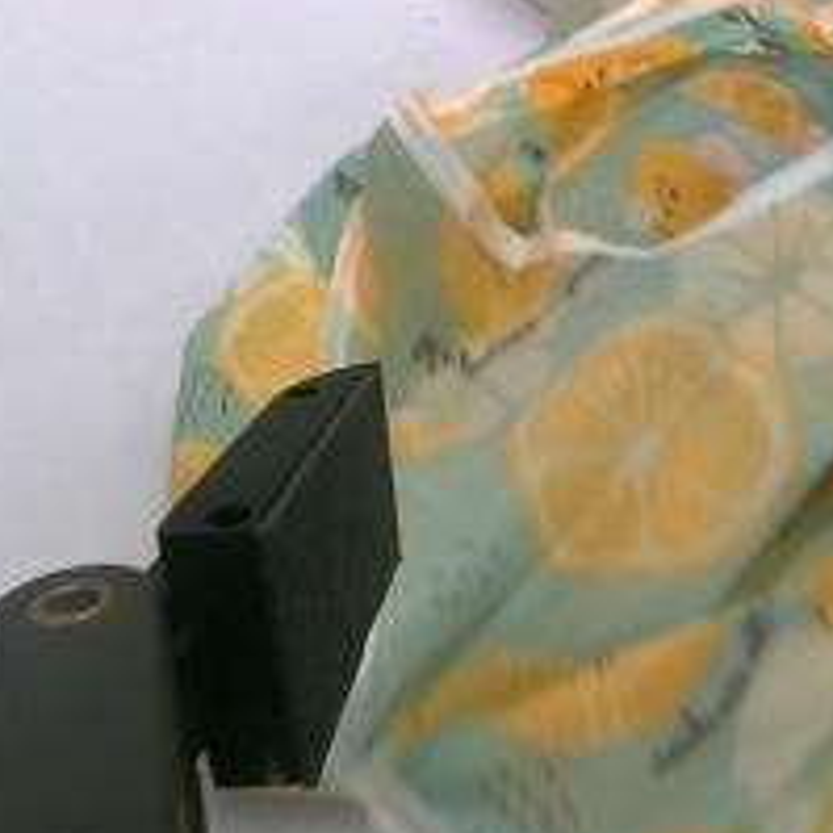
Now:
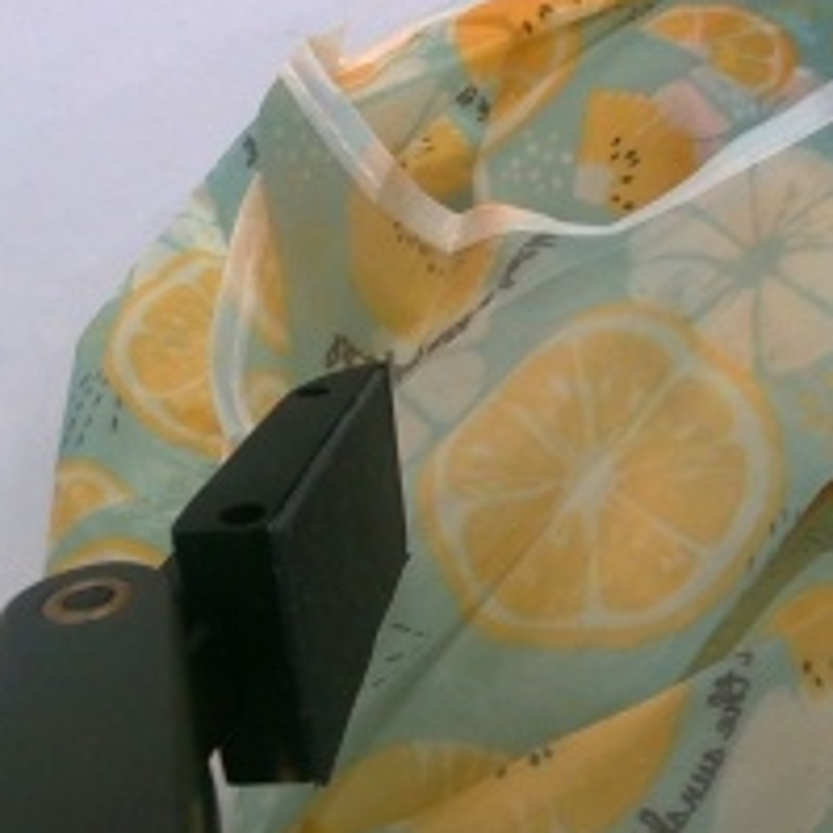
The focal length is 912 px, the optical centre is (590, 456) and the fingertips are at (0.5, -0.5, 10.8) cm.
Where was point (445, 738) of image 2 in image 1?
[524, 645]
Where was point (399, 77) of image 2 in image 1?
[480, 123]
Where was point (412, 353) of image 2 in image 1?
[484, 350]
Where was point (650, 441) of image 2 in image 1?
[691, 418]
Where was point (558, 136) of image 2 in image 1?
[611, 175]
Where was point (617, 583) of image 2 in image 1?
[664, 529]
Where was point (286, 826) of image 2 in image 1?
[398, 707]
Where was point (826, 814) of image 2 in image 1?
out of view
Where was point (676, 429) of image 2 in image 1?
[712, 409]
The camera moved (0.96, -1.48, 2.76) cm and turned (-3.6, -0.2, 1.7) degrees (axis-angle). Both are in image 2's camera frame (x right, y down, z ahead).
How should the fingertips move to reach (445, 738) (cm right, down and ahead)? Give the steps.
Match in image 1: (524, 645)
Lens distortion: small
Without the rotation = (524, 645) rotated by (3.6, 0.2, -1.7) degrees = (533, 588)
Disparity in y = 588 − 738 = -150 px
Pixels from centre = 588 − 456 = 132 px
Depth = (focal length × move down − pixels from centre × move ahead) ÷ disparity = (912 × (-1.48) − 132 × 2.76) ÷ (-150) = (-1349.76 − 364.32) ÷ (-150) = -1714.08 ÷ (-150) = 11.4 cm
Right of the camera = (x − centre x) × depth ÷ focal length = (445 − 590) × 11.4 ÷ 912 = -1.8 cm
Down from the camera = (y − centre y) × depth ÷ focal length = (738 − 456) × 11.4 ÷ 912 = 3.5 cm
From the fingertips = (right, down, depth) − fingertips = (-1.8, 3.5, 11.4) − (0.5, -0.5, 10.8) = (-2.3, 4.0, 0.6) cm
Between the fingers? no
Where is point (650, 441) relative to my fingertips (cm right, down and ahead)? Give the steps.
Match in image 1: (691, 418)
Lens distortion: small
Without the rotation = (691, 418) rotated by (3.6, 0.2, -1.7) degrees = (693, 357)
Disparity in y = 357 − 441 = -84 px
Pixels from centre = 357 − 456 = -99 px
Depth = (focal length × move down − pixels from centre × move ahead) ÷ disparity = (912 × (-1.48) − (-99) × 2.76) ÷ (-84) = (-1349.76 − (-273.24)) ÷ (-84) = -1076.52 ÷ (-84) = 12.8 cm
Right of the camera = (x − centre x) × depth ÷ focal length = (650 − 590) × 12.8 ÷ 912 = 0.8 cm
Down from the camera = (y − centre y) × depth ÷ focal length = (441 − 456) × 12.8 ÷ 912 = -0.2 cm
From the fingertips = (right, down, depth) − fingertips = (0.8, -0.2, 12.8) − (0.5, -0.5, 10.8) = (0.3, 0.3, 2.0) cm
Between the fingers? no
